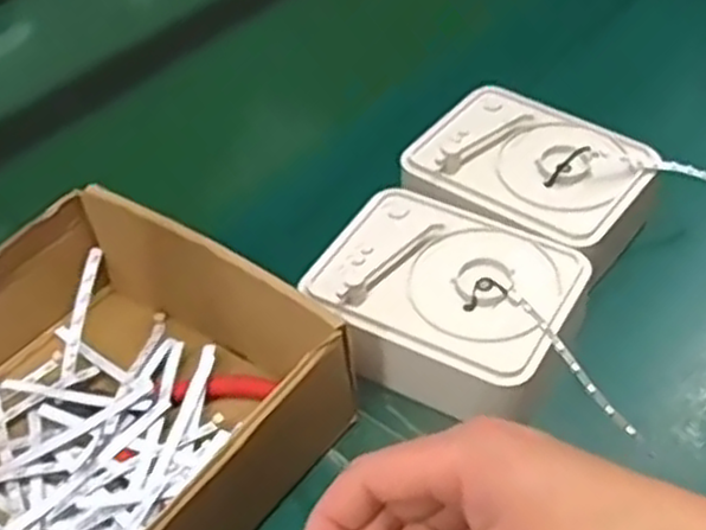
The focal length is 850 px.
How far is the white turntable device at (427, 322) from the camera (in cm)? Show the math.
Edges: (307, 272), (554, 362)
Real span ≈ 13.5 cm
Span in pixels = √((554 - 307)² + (362 - 272)²) = 263 px
Depth = focal length · real span / span in pixels = 850 · 13.5 / 263 = 43.6 cm
